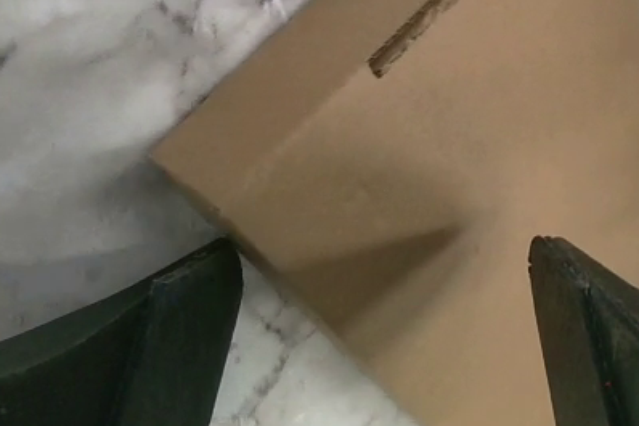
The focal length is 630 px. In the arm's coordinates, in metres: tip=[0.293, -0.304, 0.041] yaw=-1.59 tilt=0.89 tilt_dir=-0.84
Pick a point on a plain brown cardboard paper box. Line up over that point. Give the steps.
Plain brown cardboard paper box: at (386, 172)
Going straight down, the gripper lands at: (384, 250)
Error right in the image ≈ -0.004 m
Error up in the image ≈ 0.022 m
Image right, in the arm's axes = (cos(yaw), sin(yaw)) = (cos(-1.59), sin(-1.59)) = (-0.019, -1.000)
Image up, in the arm's axes = (-sin(yaw), cos(yaw)) = (1.000, -0.019)
Move = error right × image right + error up × image up = -0.004 × (-0.019, -1.000) + 0.022 × (1.000, -0.019) = (0.022, 0.004) m
Target = tip + move = (0.293, -0.304) + (0.022, 0.004) = (0.315, -0.300) m
Length of the move = √(0.022² + 0.004²) = 0.022 m
Already lined up (within 0.02 m)? 0.022 ≥ 0.02, so no
